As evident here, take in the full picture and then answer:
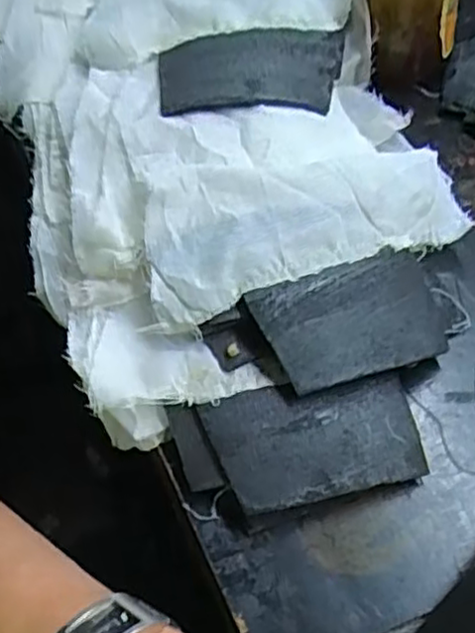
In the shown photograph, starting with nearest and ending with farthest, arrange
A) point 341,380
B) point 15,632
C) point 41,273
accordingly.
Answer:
point 15,632, point 341,380, point 41,273

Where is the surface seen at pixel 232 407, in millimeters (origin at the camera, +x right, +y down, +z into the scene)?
(-3, 49, 367)

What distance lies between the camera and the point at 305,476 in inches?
13.67

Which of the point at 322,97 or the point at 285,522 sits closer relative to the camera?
the point at 285,522

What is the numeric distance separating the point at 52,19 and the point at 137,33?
0.110 metres

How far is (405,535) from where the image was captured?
350mm

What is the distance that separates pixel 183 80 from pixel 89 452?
81.5 cm

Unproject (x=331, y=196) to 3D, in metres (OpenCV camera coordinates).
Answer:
(0.052, -0.063, 0.407)

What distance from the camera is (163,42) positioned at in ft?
1.677

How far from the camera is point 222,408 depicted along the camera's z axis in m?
0.368

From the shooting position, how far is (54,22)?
59.3cm

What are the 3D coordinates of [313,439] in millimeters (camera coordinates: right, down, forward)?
(39, 64, 356)

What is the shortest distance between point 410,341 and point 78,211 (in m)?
0.212

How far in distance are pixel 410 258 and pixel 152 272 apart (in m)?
0.146

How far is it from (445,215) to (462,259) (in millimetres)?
31

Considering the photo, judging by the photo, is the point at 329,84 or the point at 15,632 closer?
the point at 15,632

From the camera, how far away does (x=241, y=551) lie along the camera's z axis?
348 millimetres

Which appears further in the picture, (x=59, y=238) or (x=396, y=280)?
(x=59, y=238)

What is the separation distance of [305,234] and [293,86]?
0.356ft

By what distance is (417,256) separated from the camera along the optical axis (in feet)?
1.428

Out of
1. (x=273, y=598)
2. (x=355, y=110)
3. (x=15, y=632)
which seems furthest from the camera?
(x=355, y=110)

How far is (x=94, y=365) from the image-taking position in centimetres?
38.5

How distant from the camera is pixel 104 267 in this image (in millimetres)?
417
